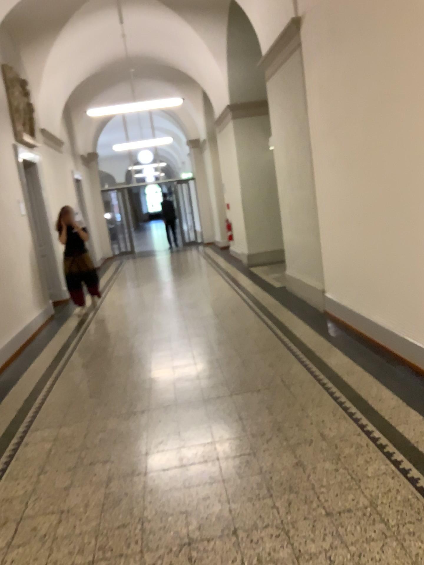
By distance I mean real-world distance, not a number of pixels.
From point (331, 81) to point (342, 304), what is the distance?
206cm

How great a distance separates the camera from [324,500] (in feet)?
7.02

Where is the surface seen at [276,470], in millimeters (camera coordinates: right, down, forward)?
(322, 964, 2424)

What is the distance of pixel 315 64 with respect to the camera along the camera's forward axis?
175 inches

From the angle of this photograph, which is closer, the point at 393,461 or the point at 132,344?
the point at 393,461

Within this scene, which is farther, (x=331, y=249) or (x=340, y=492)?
(x=331, y=249)

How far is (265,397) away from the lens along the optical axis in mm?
3314

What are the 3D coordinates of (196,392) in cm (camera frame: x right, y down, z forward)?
(-12, 83, 353)

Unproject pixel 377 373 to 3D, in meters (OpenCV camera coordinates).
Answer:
(1.19, 0.67, 3.44)

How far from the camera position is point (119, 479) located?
254 cm

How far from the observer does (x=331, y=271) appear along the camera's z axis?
4816mm

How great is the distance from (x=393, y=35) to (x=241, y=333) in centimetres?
291

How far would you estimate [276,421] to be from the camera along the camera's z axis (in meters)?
2.94

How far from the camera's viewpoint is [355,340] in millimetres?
4234

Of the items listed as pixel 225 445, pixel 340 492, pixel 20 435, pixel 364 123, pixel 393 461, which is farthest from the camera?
pixel 364 123

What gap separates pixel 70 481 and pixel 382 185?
2.83 metres

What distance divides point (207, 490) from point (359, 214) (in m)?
2.59

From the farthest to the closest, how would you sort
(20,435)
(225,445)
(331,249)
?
1. (331,249)
2. (20,435)
3. (225,445)

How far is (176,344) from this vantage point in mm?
4777

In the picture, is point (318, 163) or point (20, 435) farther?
point (318, 163)

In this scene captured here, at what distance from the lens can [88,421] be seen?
3.31 m

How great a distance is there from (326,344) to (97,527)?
8.53 ft

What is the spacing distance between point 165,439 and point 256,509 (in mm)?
900
